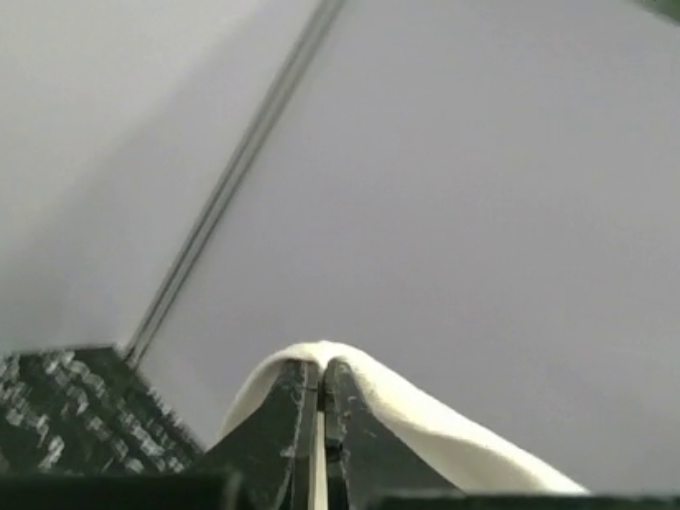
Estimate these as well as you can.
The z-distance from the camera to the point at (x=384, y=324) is 102 cm.
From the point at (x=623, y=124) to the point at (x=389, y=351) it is 47 cm.
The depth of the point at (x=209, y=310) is 118 cm.
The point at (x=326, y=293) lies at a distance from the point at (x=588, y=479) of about 48 cm.
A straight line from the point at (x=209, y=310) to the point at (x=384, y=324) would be 35 cm long.
